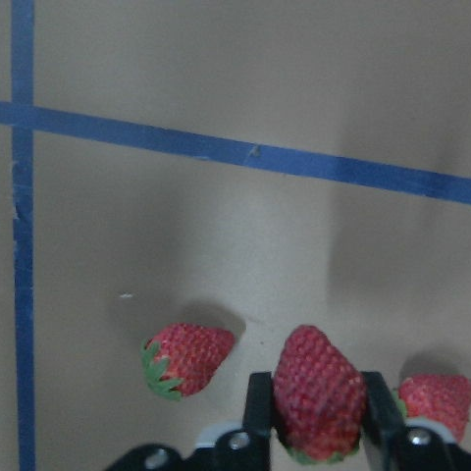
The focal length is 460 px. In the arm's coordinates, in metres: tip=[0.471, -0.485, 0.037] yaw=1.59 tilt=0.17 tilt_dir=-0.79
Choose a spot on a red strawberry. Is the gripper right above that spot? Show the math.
Red strawberry: pixel (320, 392)
Going straight down, the gripper lands at: (315, 401)
Gap right in the picture ~ 0.002 m
Gap up in the picture ~ 0.020 m
Picture right, in the arm's axes = (cos(yaw), sin(yaw)) = (cos(1.59), sin(1.59)) = (-0.019, 1.000)
Picture up, in the arm's axes = (-sin(yaw), cos(yaw)) = (-1.000, -0.019)
Move = gap right * picture right + gap up * picture up = 0.002 * (-0.019, 1.000) + 0.020 * (-1.000, -0.019) = (-0.020, 0.002) m
Target = tip + move = (0.471, -0.485) + (-0.020, 0.002) = (0.451, -0.483) m
Length of the move = sqrt((-0.020)**2 + 0.002**2) = 0.02010 m
Lined up (within 0.02 m)? 0.02010 >= 0.02, so no
